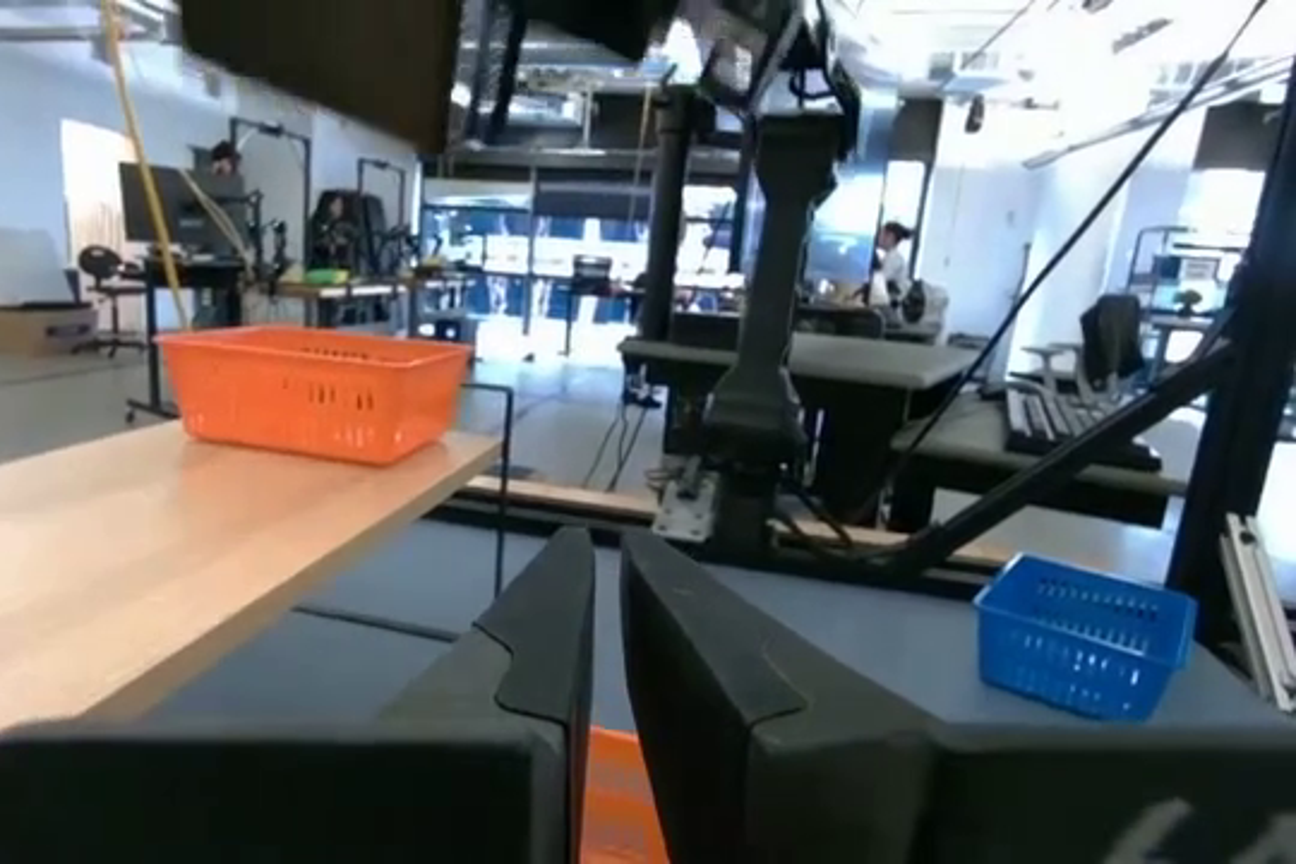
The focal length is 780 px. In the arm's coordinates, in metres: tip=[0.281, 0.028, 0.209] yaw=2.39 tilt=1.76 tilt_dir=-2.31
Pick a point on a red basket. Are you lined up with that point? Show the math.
Red basket: pixel (620, 826)
Where the gripper would land if lowered vertically: below the image
Error right in the image ~ 0.040 m
Error up in the image ~ 0.214 m
Image right, in the arm's axes = (cos(yaw), sin(yaw)) = (cos(2.39), sin(2.39)) = (-0.731, 0.683)
Image up, in the arm's axes = (-sin(yaw), cos(yaw)) = (-0.683, -0.731)
Move = error right * image right + error up * image up = 0.040 * (-0.731, 0.683) + 0.214 * (-0.683, -0.731) = (-0.175, -0.129) m
New position = tip + move = (0.281, 0.028) + (-0.175, -0.129) = (0.106, -0.101) m
Length of the move = sqrt((-0.175)**2 + (-0.129)**2) = 0.217 m
Lined up (within 0.02 m)? 0.217 >= 0.02, so no
